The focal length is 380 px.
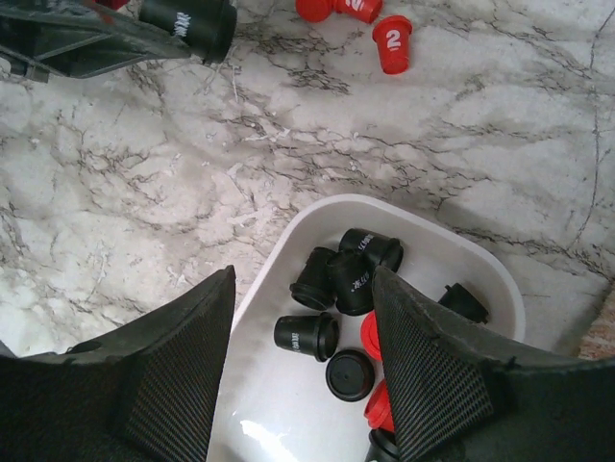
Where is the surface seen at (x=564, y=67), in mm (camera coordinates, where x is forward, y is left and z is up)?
(323, -221, 143)

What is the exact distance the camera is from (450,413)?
0.07 metres

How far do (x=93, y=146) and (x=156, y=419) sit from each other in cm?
42.0

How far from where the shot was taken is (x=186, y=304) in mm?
103

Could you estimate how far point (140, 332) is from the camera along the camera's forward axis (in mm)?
83

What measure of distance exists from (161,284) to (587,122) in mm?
392

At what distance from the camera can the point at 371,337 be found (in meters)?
0.26

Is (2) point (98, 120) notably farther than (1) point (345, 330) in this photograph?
Yes

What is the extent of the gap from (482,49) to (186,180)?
1.004 feet

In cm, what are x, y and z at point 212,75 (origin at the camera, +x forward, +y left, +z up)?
(40.3, 10.4, 16.9)

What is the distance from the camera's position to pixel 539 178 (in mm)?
302

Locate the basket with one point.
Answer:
[279,261]

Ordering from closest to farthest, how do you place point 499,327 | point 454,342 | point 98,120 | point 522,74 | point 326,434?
point 454,342 → point 499,327 → point 326,434 → point 522,74 → point 98,120

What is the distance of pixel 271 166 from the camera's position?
14.06 inches

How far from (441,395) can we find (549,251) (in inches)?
10.41

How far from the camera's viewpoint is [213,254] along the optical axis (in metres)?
0.34

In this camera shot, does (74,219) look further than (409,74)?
Yes

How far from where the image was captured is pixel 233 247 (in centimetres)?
34.2
